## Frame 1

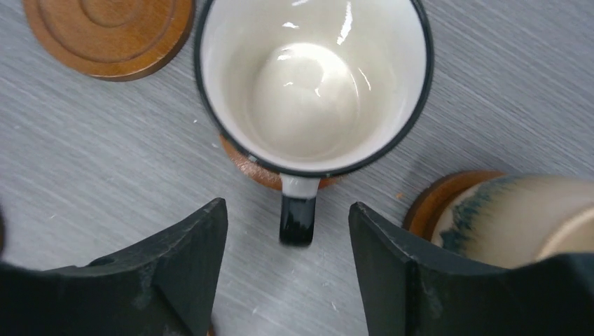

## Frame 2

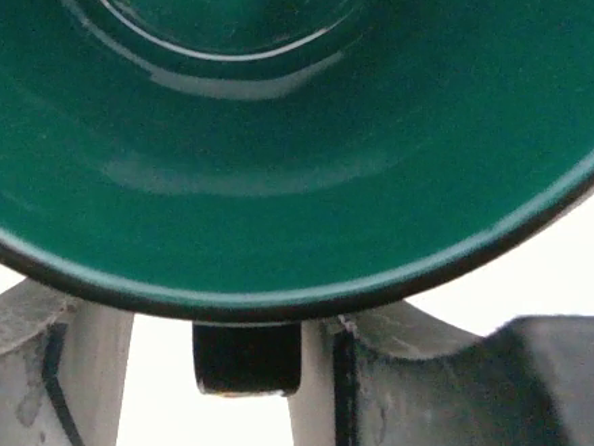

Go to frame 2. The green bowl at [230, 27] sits 51 millimeters from the gripper's fingertips.
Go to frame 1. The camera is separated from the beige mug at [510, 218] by 134 millimeters.
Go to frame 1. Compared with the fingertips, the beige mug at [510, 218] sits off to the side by 100 millimeters to the right.
